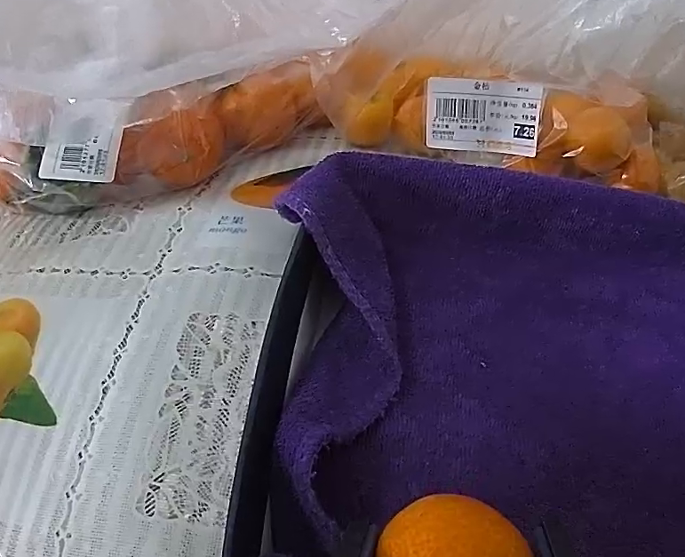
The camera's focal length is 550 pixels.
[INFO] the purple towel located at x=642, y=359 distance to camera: 17.0 cm
